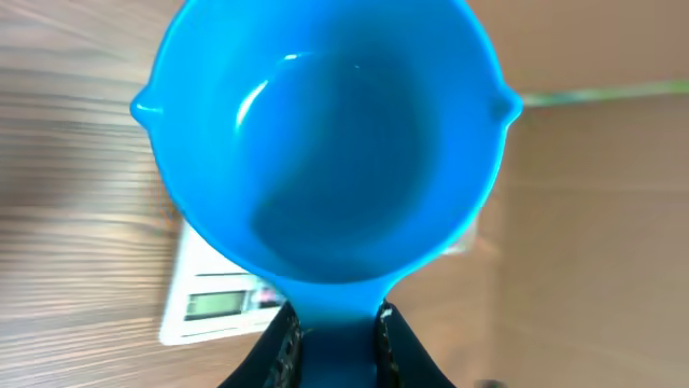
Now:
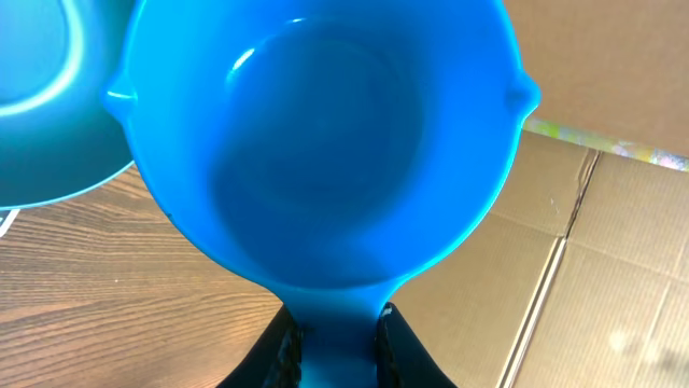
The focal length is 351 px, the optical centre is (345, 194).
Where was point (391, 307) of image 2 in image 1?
on the gripper
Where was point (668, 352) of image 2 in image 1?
out of view
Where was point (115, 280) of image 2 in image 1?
hidden
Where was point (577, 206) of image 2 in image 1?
out of view
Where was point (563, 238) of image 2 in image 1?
out of view
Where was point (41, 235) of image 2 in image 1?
hidden
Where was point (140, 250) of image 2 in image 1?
hidden
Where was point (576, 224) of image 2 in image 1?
out of view
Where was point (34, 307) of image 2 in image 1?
hidden
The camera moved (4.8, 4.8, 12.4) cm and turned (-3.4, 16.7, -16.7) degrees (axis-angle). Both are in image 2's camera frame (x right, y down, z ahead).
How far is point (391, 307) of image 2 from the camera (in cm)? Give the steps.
Same point in image 1: it moves with the camera, so can't triangulate
Estimated depth ≈ 8.8 cm
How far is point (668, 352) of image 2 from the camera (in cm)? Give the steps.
Same point in image 1: out of view, so can't triangulate
Estimated depth ≈ 63.7 cm
